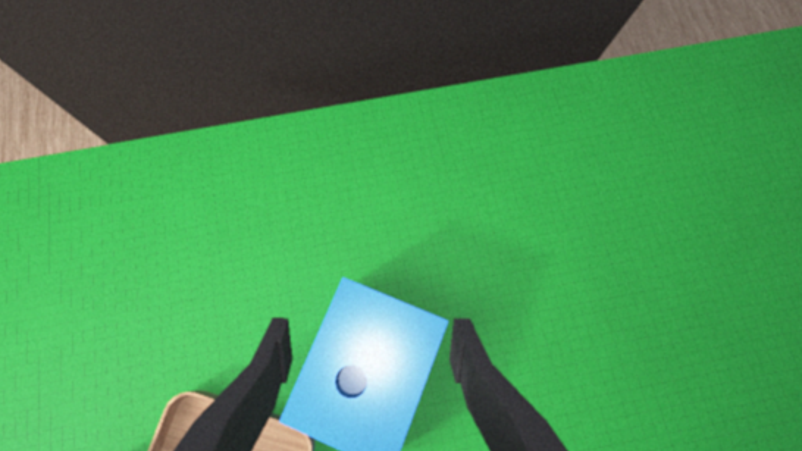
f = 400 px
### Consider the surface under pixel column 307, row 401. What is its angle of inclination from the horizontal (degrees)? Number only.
0

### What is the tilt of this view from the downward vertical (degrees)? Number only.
18

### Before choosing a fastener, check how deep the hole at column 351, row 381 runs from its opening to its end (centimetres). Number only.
3.3

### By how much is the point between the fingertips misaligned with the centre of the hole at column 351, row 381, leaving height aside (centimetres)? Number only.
3.1

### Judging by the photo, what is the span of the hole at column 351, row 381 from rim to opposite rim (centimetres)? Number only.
2.4

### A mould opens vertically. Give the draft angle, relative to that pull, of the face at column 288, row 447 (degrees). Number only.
90

